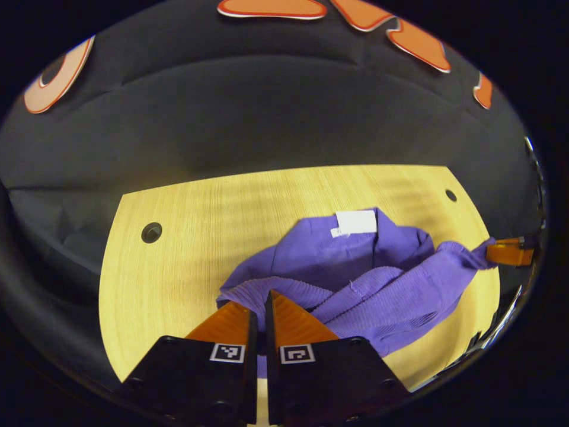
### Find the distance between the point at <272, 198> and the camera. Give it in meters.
approximately 0.380 meters

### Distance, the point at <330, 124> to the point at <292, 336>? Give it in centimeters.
approximately 36.1 centimeters

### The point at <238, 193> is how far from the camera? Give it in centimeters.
approximately 38.5 centimeters

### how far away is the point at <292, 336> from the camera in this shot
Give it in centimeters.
approximately 8.1 centimeters

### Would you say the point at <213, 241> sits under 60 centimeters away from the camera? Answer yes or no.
yes

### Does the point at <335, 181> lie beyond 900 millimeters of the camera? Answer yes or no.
no

